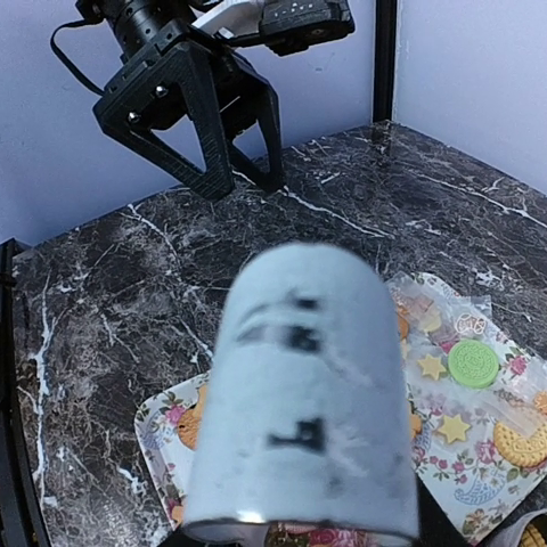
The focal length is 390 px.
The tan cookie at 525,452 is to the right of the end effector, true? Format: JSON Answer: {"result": true}
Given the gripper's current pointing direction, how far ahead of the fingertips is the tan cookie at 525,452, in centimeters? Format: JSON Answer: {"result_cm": 9.0}
